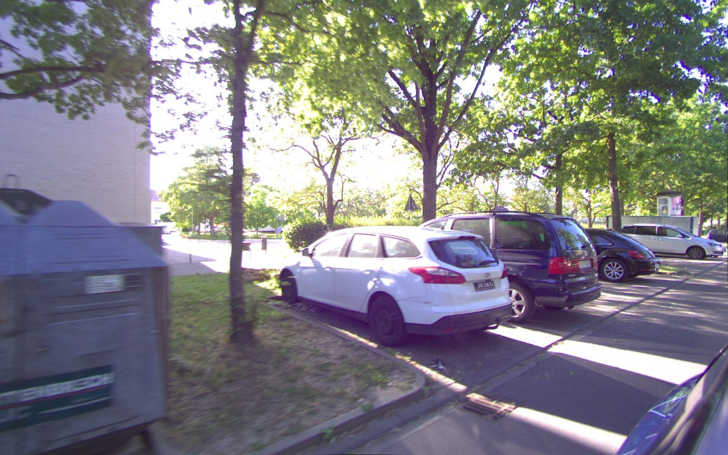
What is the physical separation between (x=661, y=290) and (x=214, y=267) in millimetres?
12754

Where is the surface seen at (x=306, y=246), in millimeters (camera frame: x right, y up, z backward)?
(-887, -378, -6359)

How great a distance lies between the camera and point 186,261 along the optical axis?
14368 mm

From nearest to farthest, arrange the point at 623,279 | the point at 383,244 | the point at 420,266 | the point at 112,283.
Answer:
the point at 420,266, the point at 383,244, the point at 112,283, the point at 623,279

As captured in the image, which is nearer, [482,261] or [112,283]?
[482,261]

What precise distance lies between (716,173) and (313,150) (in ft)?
141

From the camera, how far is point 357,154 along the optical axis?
71.4ft

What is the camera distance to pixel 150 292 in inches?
277

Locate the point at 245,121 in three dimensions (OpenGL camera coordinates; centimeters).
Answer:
(-130, 112, -429)

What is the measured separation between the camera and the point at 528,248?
5.94m

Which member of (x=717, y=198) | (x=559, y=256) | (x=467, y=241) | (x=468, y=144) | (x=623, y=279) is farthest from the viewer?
(x=717, y=198)

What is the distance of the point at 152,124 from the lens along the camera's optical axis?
9.65 meters

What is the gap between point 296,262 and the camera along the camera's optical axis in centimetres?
669

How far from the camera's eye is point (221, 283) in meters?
8.52

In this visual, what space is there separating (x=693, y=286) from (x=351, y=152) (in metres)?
17.7

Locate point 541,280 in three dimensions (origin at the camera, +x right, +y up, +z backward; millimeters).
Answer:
(2783, -841, -5745)

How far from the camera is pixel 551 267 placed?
18.6 ft

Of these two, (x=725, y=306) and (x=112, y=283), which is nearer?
(x=725, y=306)

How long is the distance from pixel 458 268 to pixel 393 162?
18.4m

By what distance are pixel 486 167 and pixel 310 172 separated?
1062cm

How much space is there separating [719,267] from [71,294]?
1993 centimetres

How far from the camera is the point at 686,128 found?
33.4 metres

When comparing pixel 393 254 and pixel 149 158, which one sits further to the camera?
pixel 149 158
